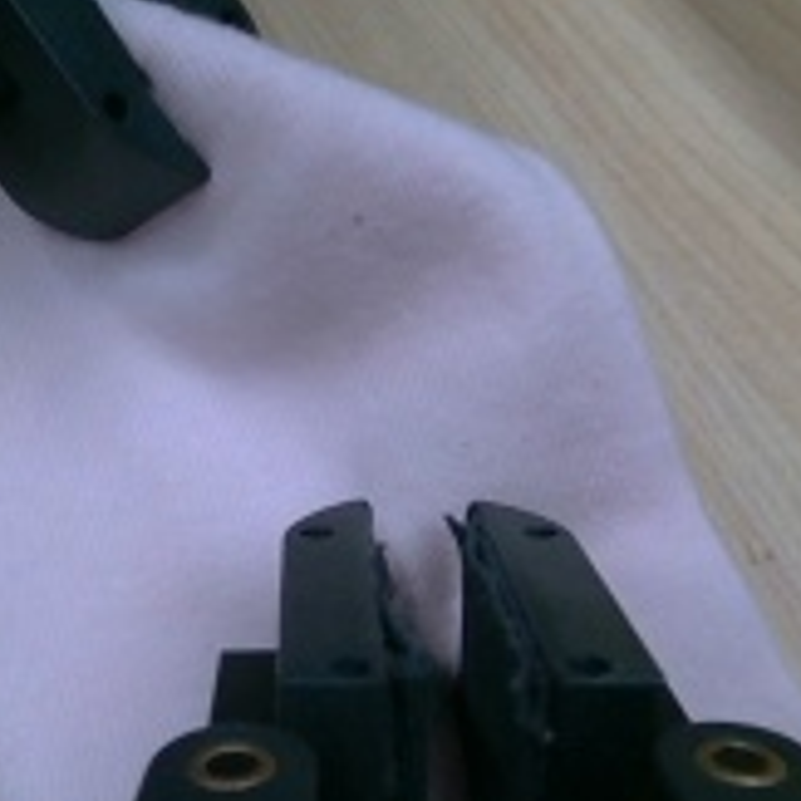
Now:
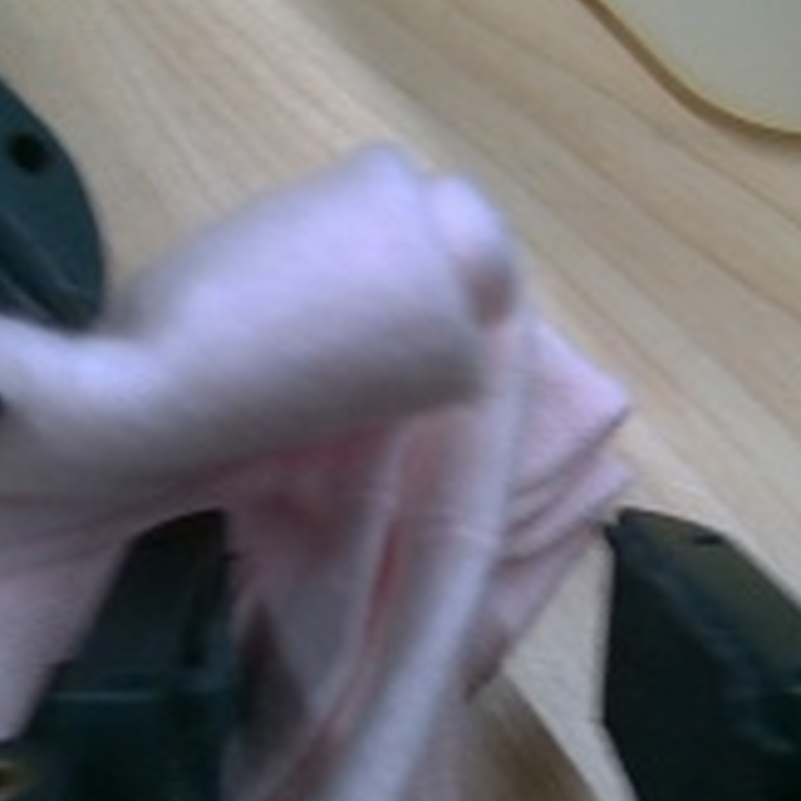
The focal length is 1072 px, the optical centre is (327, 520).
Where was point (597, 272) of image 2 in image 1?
out of view
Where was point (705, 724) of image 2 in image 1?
on the gripper
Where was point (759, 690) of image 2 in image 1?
on the gripper
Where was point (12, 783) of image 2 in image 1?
on the gripper
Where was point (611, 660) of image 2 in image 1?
on the gripper
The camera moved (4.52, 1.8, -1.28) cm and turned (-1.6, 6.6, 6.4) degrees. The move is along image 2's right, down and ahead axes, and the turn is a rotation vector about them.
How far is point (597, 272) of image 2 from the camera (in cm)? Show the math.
Same point in image 1: out of view, so can't triangulate
Depth ≈ 14.8 cm
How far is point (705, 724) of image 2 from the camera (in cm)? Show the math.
Same point in image 1: it moves with the camera, so can't triangulate
Depth ≈ 7.3 cm
